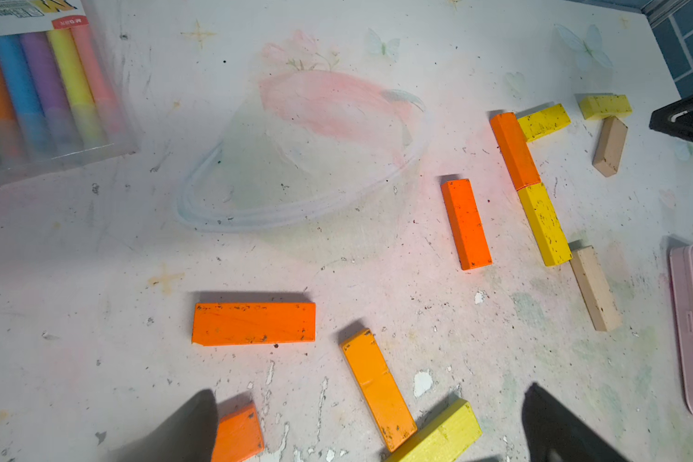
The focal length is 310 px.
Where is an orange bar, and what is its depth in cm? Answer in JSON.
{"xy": [362, 352], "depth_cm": 25.9}
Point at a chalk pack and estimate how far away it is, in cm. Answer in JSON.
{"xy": [35, 114], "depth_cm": 22.9}
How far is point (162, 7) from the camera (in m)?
0.291
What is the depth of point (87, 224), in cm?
23.2
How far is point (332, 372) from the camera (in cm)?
26.0
